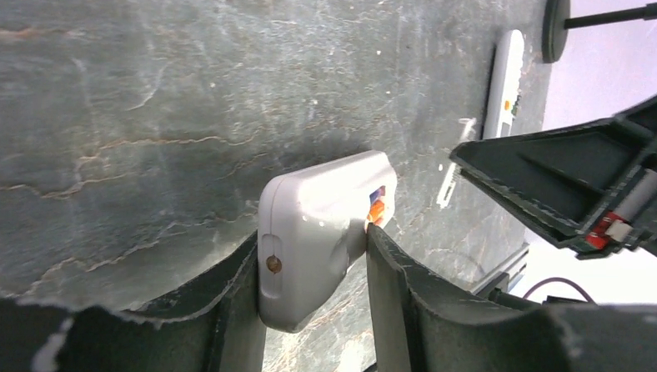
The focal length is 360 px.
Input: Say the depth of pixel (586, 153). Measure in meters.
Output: 0.198 meters.
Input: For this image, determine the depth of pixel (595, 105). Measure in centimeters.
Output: 66.5 centimeters.
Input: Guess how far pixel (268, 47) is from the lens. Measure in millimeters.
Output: 151 millimeters.
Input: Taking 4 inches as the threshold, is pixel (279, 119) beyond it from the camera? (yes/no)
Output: Yes.
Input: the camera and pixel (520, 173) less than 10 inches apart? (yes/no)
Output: Yes.
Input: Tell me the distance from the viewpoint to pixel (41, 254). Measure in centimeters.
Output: 9.9 centimeters.
